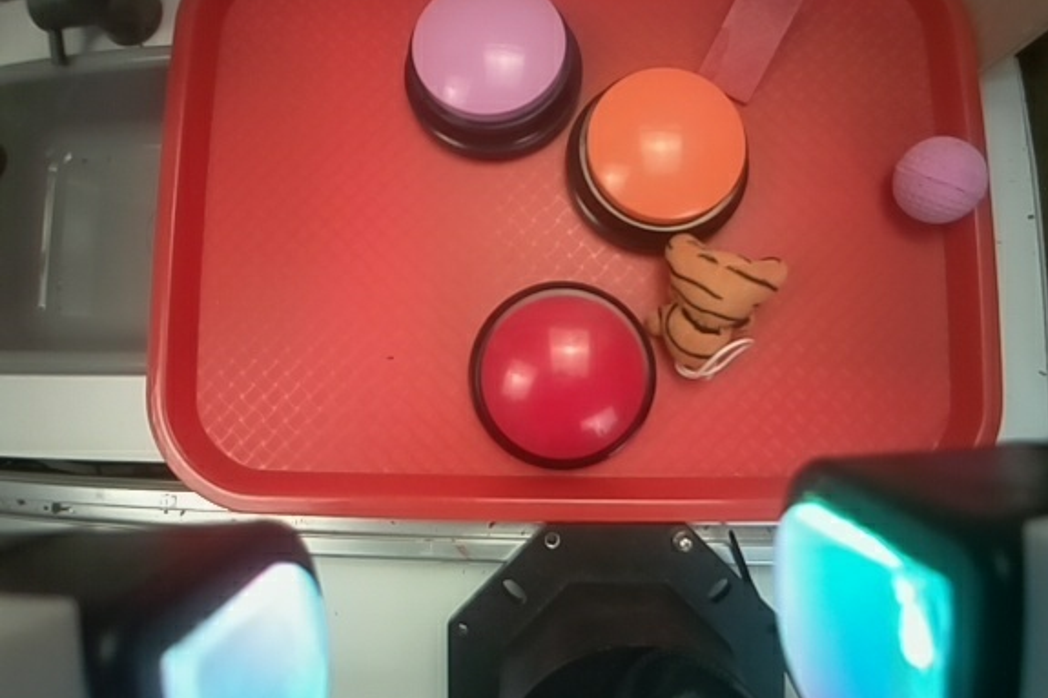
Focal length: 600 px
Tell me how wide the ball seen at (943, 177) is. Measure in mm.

about 43 mm

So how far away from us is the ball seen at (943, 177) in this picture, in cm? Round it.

about 27 cm

